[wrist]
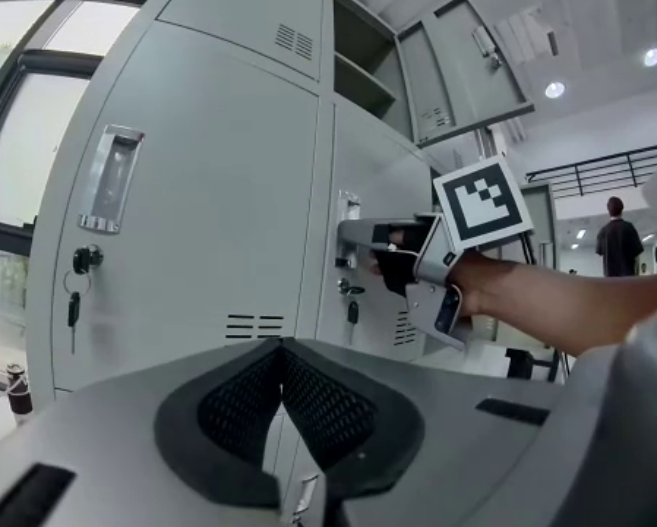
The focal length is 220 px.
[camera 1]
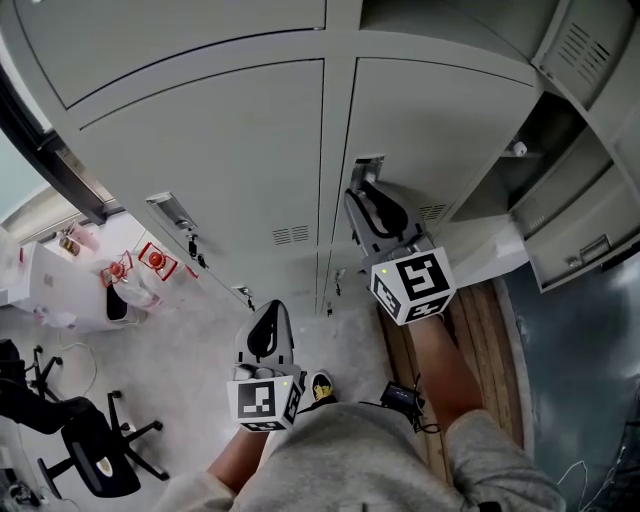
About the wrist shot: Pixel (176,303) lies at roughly 182mm from the camera.
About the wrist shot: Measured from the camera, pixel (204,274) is 198mm away.
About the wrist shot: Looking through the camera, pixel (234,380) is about 74mm away.
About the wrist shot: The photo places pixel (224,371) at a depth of 77mm.
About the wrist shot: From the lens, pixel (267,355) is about 98mm away.
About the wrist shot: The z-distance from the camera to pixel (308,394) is 92mm.
